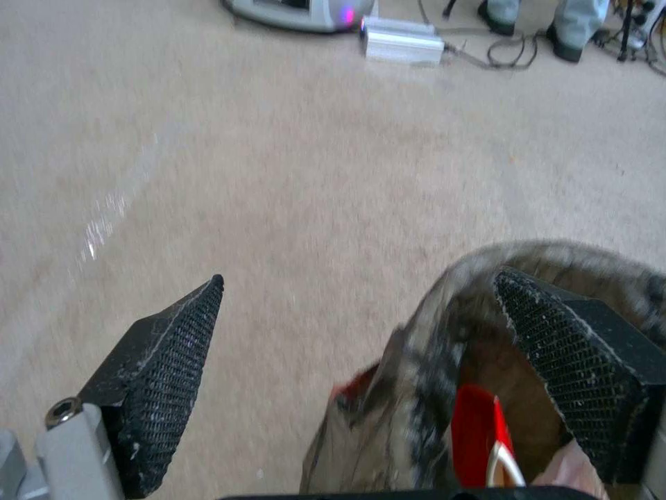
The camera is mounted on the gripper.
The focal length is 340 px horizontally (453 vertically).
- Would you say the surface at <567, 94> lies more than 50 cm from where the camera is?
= yes
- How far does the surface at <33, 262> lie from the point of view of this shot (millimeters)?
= 474
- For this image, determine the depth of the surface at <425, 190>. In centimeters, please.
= 68.9
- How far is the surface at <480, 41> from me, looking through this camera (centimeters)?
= 122.7
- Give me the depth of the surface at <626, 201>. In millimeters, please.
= 767
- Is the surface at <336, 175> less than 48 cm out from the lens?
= no
